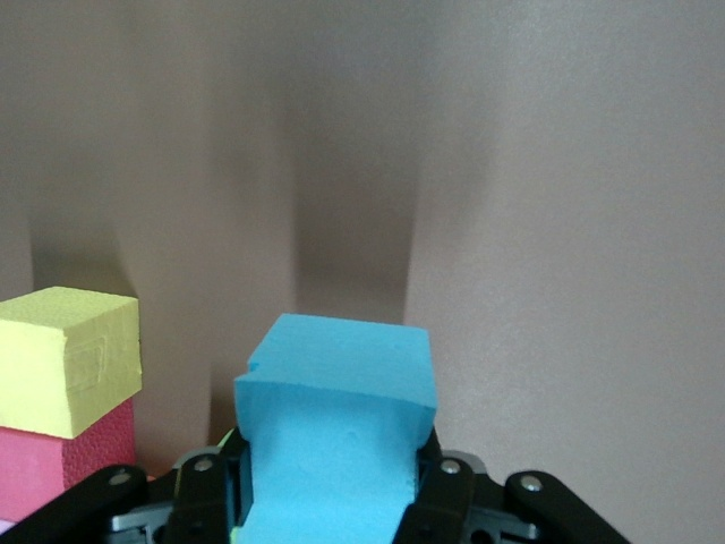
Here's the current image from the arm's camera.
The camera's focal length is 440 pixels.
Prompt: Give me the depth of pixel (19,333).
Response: 8.6 in.

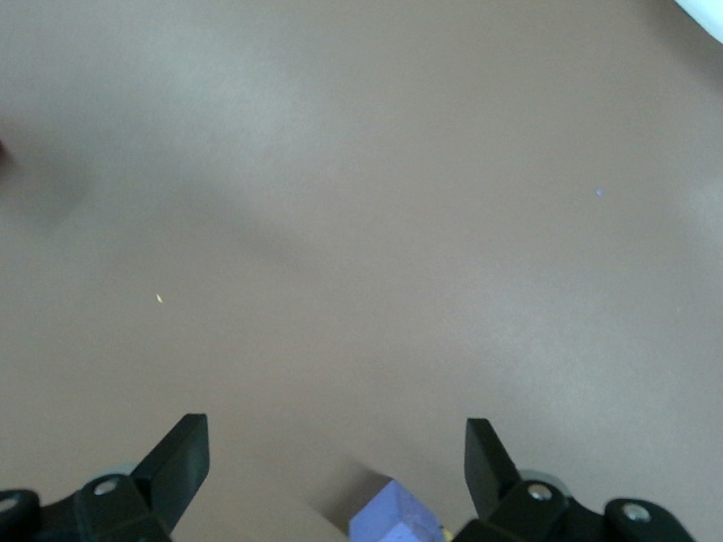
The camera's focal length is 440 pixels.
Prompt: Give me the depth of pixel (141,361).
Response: 15.4 in.

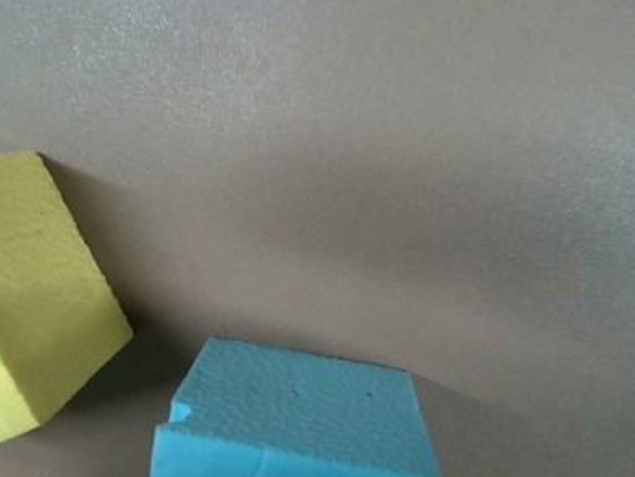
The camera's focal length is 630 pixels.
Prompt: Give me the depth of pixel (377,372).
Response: 6.9 in.

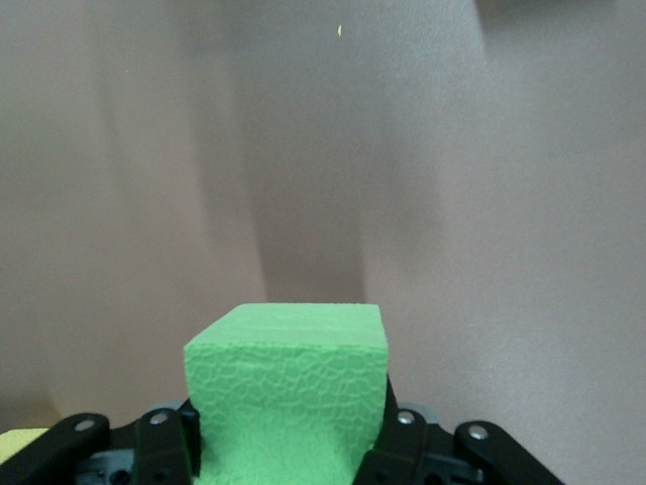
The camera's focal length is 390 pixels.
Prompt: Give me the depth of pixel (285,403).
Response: 4.4 in.

